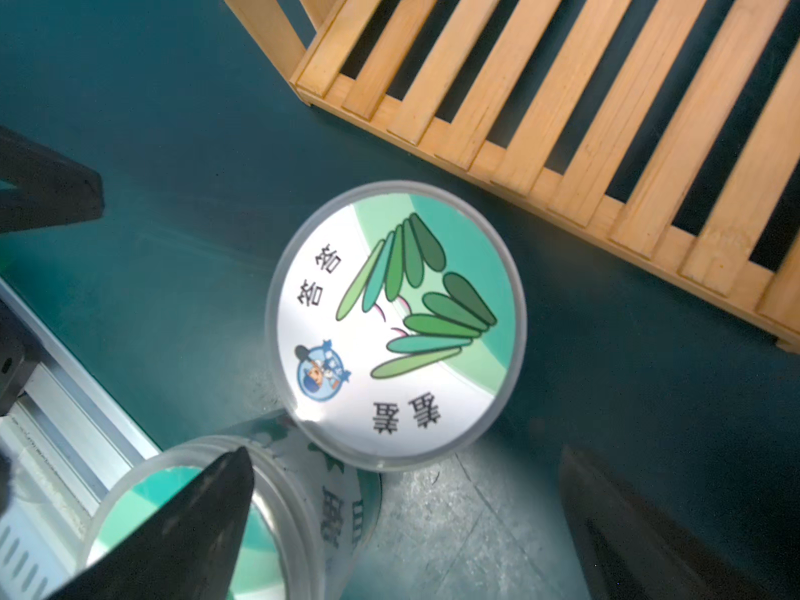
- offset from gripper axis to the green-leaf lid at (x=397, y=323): left: 2mm / up: 30mm
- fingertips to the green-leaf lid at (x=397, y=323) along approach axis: 27mm
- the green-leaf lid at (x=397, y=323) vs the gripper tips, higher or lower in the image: higher
